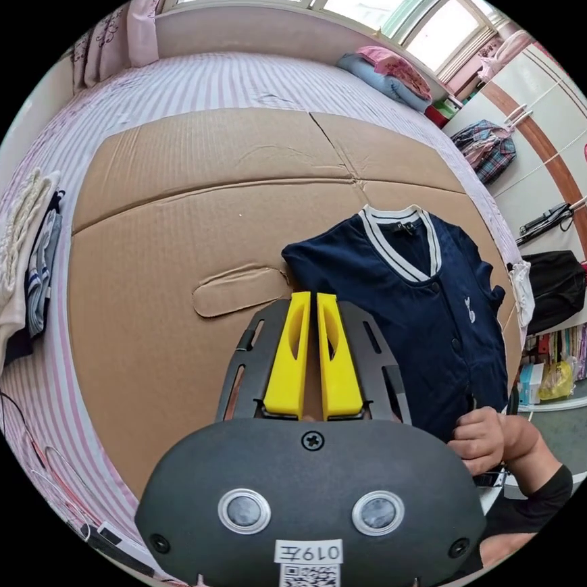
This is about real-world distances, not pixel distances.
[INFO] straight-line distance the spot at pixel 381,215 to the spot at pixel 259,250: 11.5 inches.
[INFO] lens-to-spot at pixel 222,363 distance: 9.2 inches.
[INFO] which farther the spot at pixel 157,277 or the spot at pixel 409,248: The spot at pixel 409,248.
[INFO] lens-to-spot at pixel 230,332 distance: 9.8 inches.
